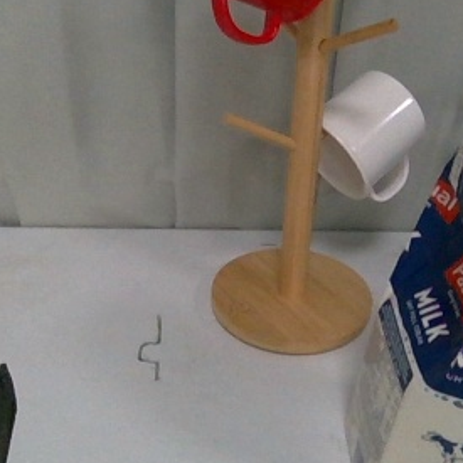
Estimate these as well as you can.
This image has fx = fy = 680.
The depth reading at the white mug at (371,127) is 458 mm.
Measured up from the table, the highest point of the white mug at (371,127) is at 173 mm.
